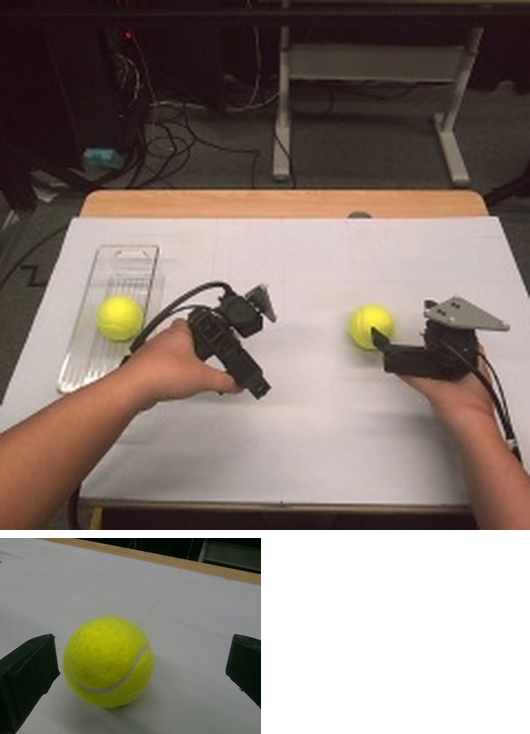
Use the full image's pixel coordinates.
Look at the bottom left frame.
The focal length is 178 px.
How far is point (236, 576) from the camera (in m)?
0.32
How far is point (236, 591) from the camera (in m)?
0.28
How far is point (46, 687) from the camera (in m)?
0.08
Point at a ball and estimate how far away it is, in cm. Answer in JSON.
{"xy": [108, 660], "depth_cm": 10.6}
